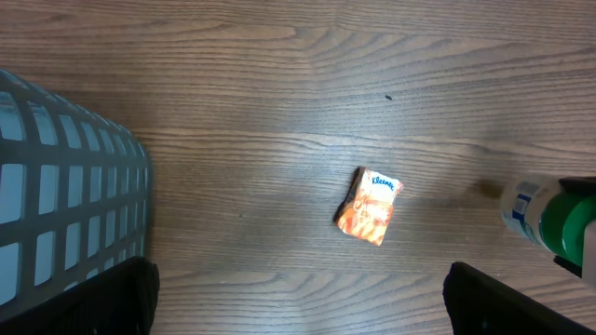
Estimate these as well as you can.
remaining stroke from fingertips to the small orange tissue pack: 202 millimeters
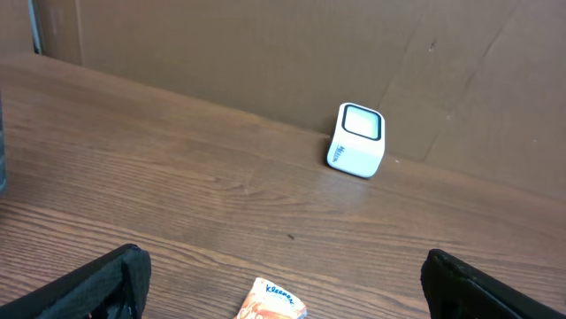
remaining stroke from fingertips to the white barcode scanner: 371 millimeters
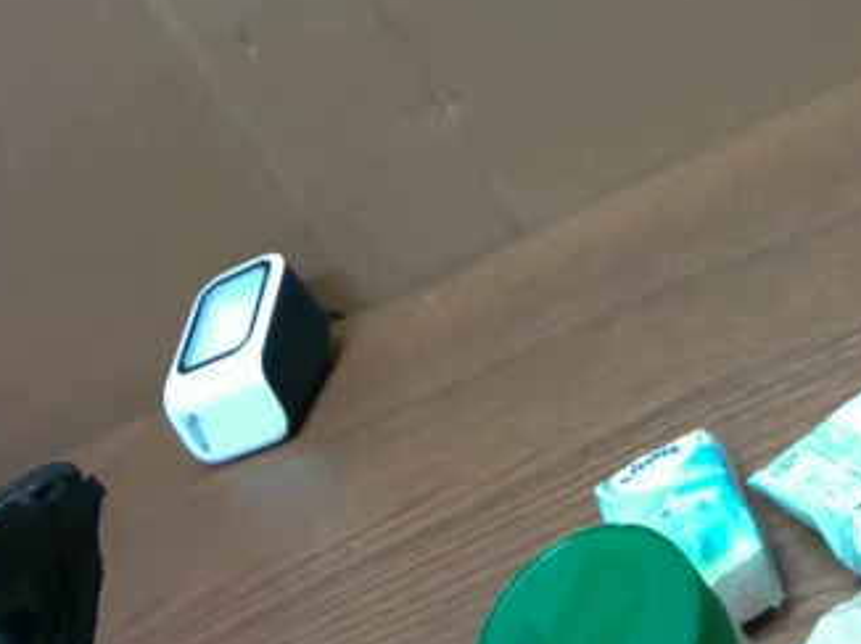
remaining stroke from fingertips to the green lid: 82 millimeters
